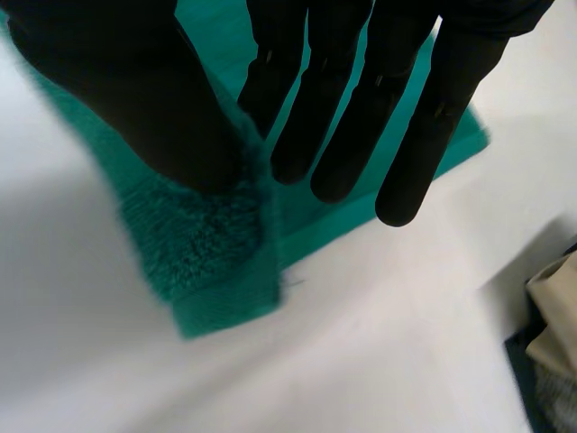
Is the spot at (378, 248) set back farther from the camera than the spot at (477, 234)? Format: JSON
=> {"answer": false}
depth from camera for the spot at (507, 150)
Use mm. Format: JSON
=> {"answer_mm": 345}
Of the spot at (457, 299) and the spot at (565, 179), which has the smaller depth? Format: JSON
=> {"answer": "spot at (457, 299)"}
